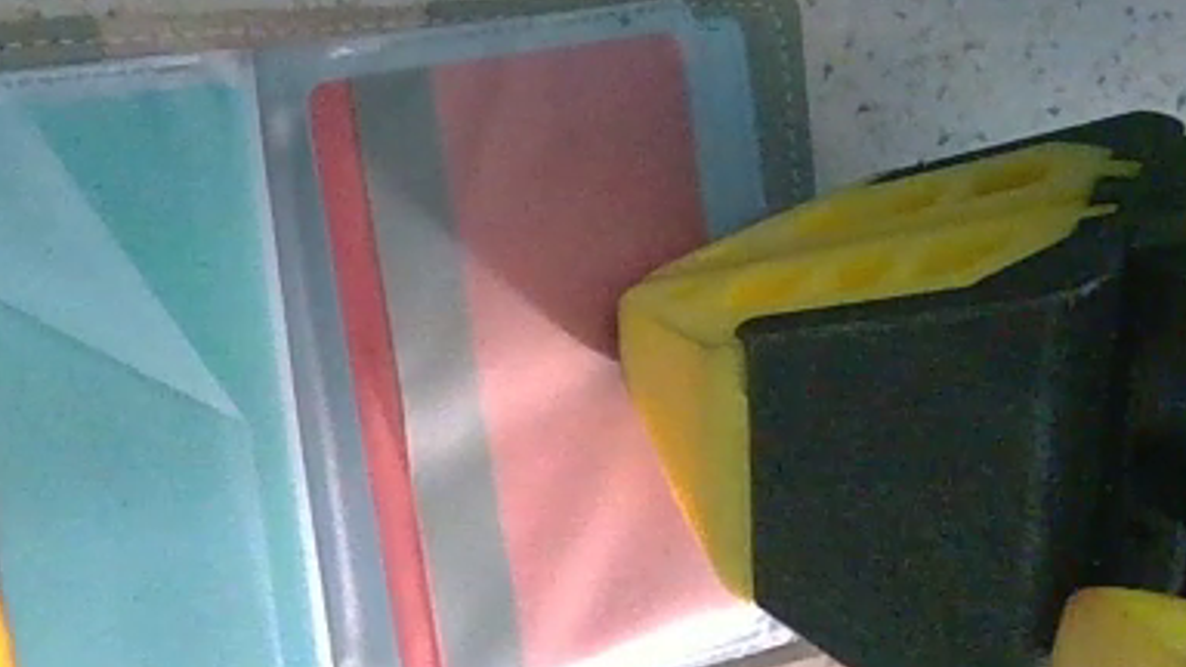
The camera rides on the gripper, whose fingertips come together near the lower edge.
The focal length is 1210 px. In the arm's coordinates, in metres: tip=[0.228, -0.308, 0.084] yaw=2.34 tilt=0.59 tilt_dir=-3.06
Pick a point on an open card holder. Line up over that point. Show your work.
Open card holder: at (273, 399)
Where the gripper would land: (330, 470)
Error right in the picture ~ -0.007 m
Error up in the picture ~ 0.010 m
Picture right, in the arm's axes = (cos(yaw), sin(yaw)) = (cos(2.34), sin(2.34)) = (-0.696, 0.718)
Picture up, in the arm's axes = (-sin(yaw), cos(yaw)) = (-0.718, -0.696)
Move = error right * picture right + error up * picture up = -0.007 * (-0.696, 0.718) + 0.010 * (-0.718, -0.696) = (-0.002, -0.012) m
New position = tip + move = (0.228, -0.308) + (-0.002, -0.012) = (0.226, -0.320) m
Length of the move = sqrt((-0.002)**2 + (-0.012)**2) = 0.012 m
Already lined up (within 0.02 m)? 0.012 < 0.02, so yes
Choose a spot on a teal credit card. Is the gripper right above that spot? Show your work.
Teal credit card: at (112, 492)
Where the gripper would land: (330, 470)
Error right in the picture ~ -0.027 m
Error up in the picture ~ 0.000 m
Picture right, in the arm's axes = (cos(yaw), sin(yaw)) = (cos(2.34), sin(2.34)) = (-0.696, 0.718)
Picture up, in the arm's axes = (-sin(yaw), cos(yaw)) = (-0.718, -0.696)
Move = error right * picture right + error up * picture up = -0.027 * (-0.696, 0.718) + 0.000 * (-0.718, -0.696) = (0.019, -0.019) m
New position = tip + move = (0.228, -0.308) + (0.019, -0.019) = (0.247, -0.327) m
Length of the move = sqrt(0.019**2 + (-0.019)**2) = 0.027 m
Lined up (within 0.02 m)? 0.027 >= 0.02, so no
